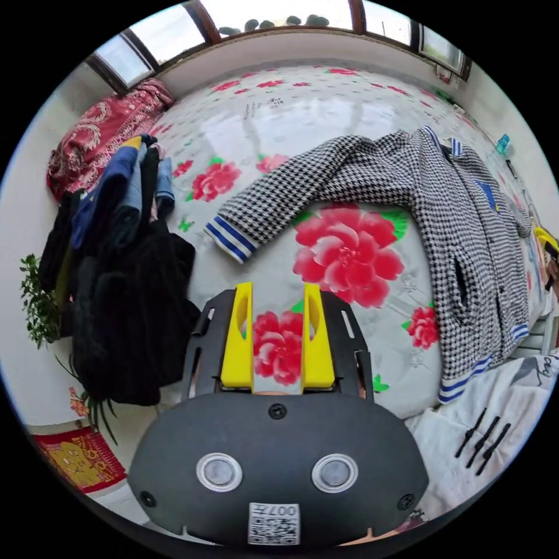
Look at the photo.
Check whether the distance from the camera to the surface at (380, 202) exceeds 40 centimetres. No
